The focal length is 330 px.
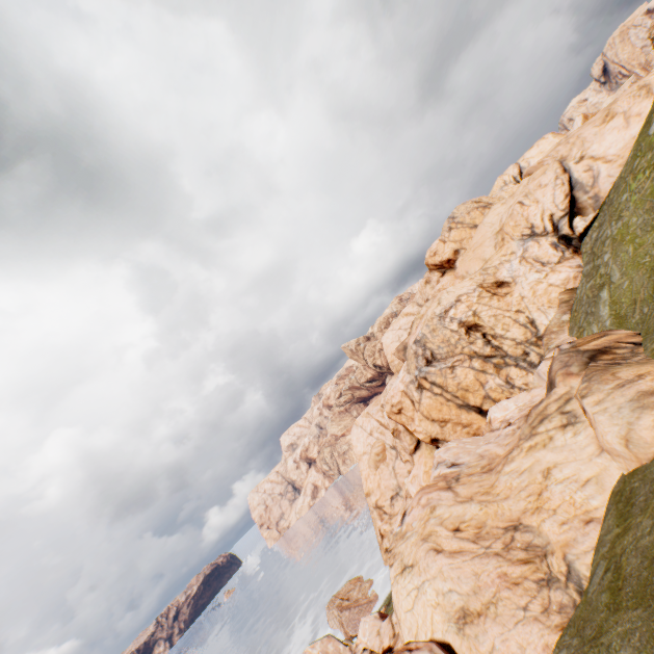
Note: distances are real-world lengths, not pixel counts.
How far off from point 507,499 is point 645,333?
1210 cm

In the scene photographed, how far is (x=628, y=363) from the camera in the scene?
16841 mm

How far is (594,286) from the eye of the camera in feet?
80.4

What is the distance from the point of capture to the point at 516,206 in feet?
126

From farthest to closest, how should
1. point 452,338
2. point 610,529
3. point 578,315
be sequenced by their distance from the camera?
point 452,338
point 578,315
point 610,529

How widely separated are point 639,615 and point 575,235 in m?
37.2

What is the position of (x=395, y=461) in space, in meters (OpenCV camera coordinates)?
(12.83, 24.74, 61.13)

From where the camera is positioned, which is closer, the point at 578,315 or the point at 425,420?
the point at 578,315

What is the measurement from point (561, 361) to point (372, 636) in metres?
31.0

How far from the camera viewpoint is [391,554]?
63.0 feet

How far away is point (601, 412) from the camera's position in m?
14.6

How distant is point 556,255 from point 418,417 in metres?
24.1

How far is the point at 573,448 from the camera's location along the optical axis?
1653 centimetres

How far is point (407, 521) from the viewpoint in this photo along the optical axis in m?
20.4

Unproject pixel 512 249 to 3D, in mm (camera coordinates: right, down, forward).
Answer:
(22151, -9249, 39678)

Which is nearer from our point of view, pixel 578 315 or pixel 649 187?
pixel 649 187

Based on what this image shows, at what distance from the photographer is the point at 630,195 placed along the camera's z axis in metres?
23.6

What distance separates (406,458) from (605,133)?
45.3 metres

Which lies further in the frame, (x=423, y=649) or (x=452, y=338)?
(x=452, y=338)

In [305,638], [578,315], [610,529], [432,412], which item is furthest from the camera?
[305,638]

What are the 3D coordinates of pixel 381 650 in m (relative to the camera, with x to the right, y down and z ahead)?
(4.62, 27.10, 27.72)

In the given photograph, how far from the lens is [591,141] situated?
33705mm

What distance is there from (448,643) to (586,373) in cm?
1392
